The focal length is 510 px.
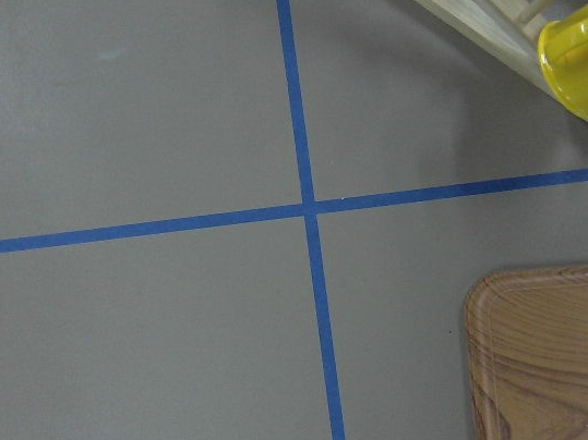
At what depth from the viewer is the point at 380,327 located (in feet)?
1.292

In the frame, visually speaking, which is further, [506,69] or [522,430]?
[506,69]

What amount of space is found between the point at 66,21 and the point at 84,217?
0.158 m

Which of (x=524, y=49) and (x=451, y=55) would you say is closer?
(x=524, y=49)

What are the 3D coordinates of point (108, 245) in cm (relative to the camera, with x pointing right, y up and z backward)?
(-14.6, -2.0, -39.9)

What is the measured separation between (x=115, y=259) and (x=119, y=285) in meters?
0.021

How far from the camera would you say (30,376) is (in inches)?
15.51

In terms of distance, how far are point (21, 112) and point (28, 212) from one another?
0.262 ft

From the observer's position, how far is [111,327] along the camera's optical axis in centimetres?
39.6

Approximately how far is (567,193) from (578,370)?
137 millimetres

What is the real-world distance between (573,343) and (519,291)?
0.185 ft

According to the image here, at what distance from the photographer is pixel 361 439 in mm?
389

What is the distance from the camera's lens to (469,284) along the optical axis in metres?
0.395

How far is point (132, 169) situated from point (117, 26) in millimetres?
115

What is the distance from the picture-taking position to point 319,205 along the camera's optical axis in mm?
400

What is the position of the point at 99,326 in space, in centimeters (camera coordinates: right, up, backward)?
(-15.2, -8.3, -39.6)

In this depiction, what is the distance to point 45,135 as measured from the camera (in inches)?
15.92

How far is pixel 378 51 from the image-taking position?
40.7 centimetres

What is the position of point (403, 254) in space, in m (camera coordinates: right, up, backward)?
(0.086, -0.027, -0.397)

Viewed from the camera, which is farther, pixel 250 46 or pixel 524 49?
pixel 250 46

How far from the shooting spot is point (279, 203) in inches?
15.76
